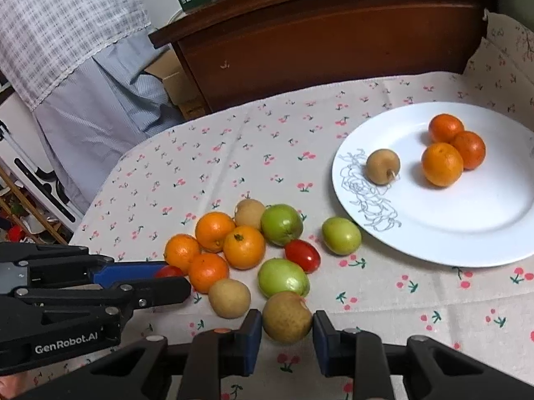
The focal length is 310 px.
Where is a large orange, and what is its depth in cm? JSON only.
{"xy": [212, 228], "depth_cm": 23.1}
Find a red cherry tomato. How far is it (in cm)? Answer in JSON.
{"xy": [302, 252], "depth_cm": 20.6}
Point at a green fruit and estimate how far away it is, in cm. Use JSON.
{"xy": [279, 275], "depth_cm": 19.1}
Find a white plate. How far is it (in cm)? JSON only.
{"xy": [507, 208], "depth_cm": 18.4}
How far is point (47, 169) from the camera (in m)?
0.685
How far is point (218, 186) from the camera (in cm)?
31.1
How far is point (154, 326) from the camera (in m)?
0.220
